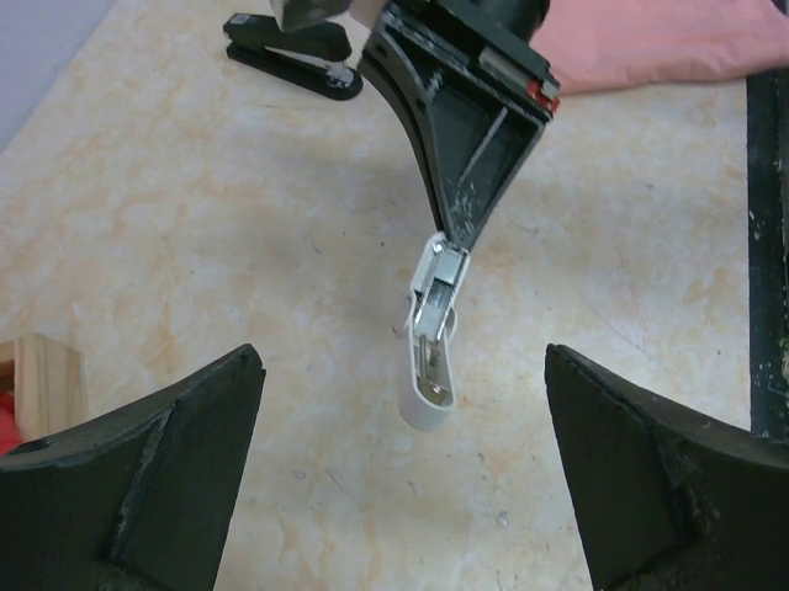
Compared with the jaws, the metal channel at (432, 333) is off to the right.
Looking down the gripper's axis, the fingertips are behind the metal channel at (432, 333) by 0.062 m.
